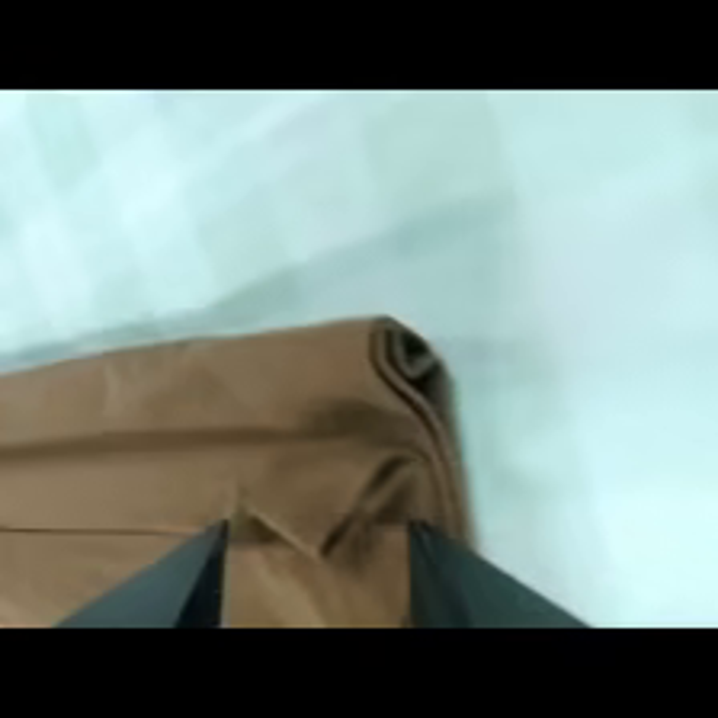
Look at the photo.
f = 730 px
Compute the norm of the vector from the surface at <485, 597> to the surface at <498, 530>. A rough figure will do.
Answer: 9 cm.
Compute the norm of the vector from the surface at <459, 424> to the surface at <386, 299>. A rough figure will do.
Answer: 5 cm.
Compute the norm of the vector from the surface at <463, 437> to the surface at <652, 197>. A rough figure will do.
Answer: 9 cm.
